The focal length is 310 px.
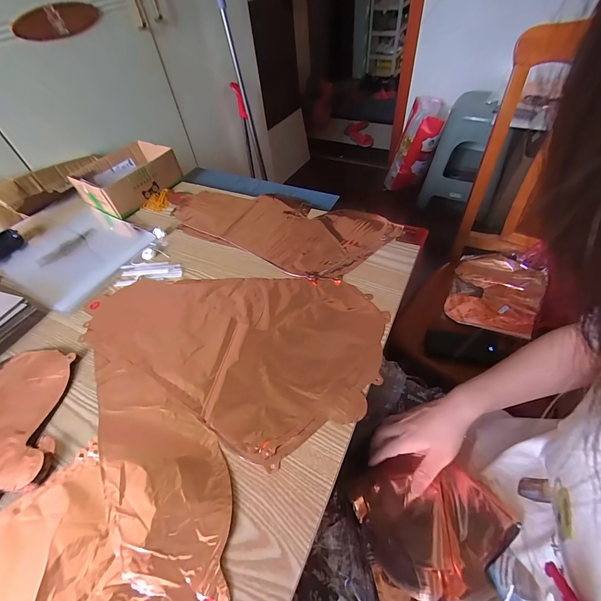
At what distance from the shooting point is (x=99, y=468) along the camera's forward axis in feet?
1.094

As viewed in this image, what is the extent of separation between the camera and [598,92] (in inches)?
28.21

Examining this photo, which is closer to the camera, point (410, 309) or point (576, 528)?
point (576, 528)

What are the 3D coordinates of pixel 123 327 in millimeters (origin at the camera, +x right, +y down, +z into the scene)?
(-266, 41, 464)

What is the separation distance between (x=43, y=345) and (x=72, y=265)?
175 mm

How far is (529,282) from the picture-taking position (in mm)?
872

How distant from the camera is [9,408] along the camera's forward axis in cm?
39.1

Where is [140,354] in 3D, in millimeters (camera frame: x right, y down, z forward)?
(-223, 76, 430)

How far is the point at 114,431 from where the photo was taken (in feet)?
1.181

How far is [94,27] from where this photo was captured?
0.739 metres

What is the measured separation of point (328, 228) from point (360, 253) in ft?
0.303

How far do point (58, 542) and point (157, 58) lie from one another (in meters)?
1.069

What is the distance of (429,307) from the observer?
2.941ft

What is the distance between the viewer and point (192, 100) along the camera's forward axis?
4.180 feet

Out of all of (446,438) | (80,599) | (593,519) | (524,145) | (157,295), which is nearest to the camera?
(593,519)

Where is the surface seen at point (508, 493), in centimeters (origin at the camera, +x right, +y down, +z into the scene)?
(21.7, 20.1, 32.1)

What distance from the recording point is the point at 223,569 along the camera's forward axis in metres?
0.276

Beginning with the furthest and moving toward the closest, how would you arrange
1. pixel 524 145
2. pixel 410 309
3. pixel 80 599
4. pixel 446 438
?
1. pixel 524 145
2. pixel 410 309
3. pixel 446 438
4. pixel 80 599

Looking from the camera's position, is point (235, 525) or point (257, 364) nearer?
point (235, 525)

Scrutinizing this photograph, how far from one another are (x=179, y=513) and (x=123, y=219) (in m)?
0.583

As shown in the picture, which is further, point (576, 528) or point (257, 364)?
point (257, 364)

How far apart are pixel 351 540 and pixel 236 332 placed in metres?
0.303

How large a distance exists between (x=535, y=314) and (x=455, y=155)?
1.767m
